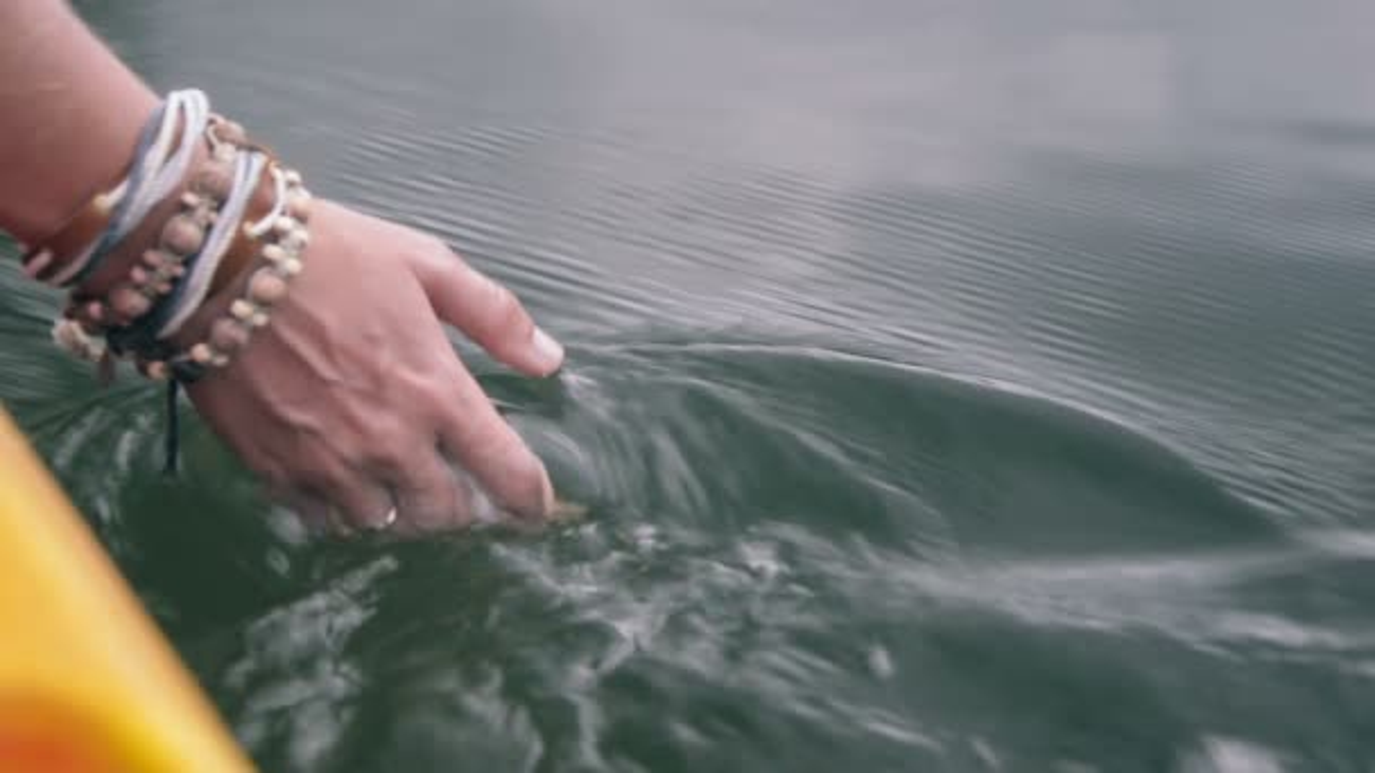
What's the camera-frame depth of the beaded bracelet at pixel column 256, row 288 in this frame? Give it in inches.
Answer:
25.4 inches.
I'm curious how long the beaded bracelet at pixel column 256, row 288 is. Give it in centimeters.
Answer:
6.5 centimeters end to end.
